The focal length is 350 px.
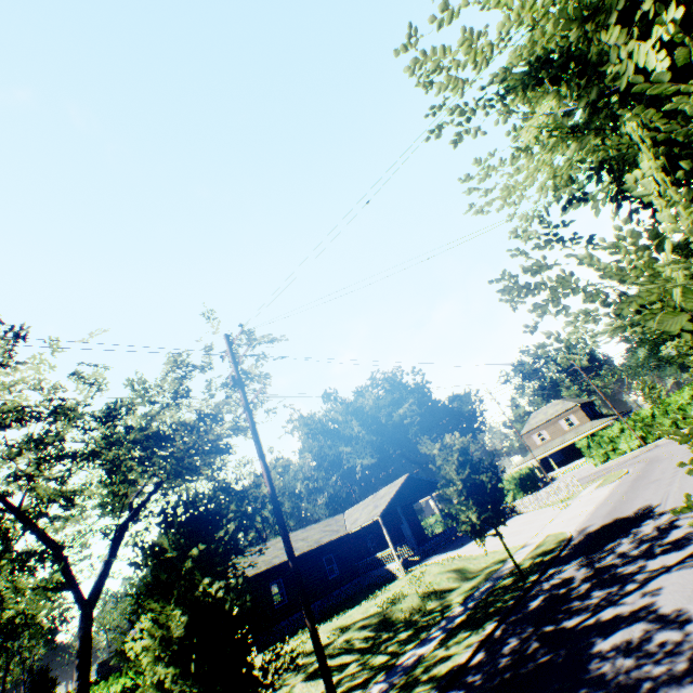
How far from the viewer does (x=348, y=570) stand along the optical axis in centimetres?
2909

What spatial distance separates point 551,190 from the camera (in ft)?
7.53

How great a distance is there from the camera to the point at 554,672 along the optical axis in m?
7.25

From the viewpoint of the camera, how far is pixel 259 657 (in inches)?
796

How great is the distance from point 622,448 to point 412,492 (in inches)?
1073

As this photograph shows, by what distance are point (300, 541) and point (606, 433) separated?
122 ft

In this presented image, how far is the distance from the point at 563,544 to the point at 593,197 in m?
18.4

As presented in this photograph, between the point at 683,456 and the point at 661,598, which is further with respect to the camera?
the point at 683,456

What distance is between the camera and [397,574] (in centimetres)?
2662

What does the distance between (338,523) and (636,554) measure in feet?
87.9

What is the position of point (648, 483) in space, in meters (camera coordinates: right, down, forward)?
(17.53, 7.96, 20.14)

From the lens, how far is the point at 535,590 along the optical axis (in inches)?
487

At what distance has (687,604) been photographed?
7328mm

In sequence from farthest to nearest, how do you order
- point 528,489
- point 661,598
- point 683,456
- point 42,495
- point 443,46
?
point 528,489, point 683,456, point 42,495, point 661,598, point 443,46

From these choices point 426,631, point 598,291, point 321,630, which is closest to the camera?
point 598,291

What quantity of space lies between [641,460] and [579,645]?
29.9 metres

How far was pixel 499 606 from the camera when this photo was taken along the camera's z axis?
1212cm

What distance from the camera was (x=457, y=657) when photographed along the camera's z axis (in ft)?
32.3

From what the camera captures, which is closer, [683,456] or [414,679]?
[414,679]

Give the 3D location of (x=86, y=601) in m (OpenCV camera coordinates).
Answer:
(-9.44, 9.24, 12.55)

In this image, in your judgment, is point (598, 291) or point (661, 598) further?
point (661, 598)

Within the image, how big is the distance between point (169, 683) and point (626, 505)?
21.0m

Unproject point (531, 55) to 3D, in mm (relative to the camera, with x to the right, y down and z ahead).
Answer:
(1030, -1622, 1934)
